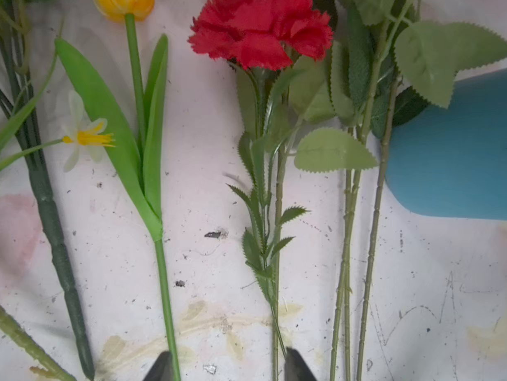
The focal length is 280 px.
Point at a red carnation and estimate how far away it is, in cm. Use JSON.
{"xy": [258, 17], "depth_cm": 12.9}
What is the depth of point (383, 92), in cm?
19.7
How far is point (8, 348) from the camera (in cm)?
16.1
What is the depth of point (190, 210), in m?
0.187
